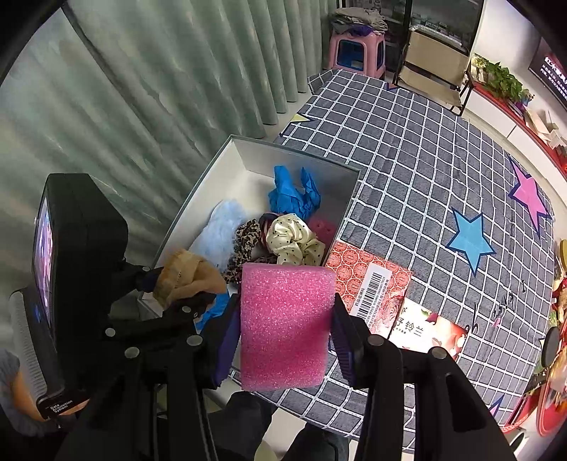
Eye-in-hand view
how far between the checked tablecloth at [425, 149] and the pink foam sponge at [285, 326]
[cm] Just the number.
46.3
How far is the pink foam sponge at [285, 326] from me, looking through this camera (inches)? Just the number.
4.0
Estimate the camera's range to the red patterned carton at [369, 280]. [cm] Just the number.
17.0
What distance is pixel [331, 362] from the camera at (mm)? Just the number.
282
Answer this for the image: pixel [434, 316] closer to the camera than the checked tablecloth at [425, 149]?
yes
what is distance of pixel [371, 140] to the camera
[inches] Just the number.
15.1
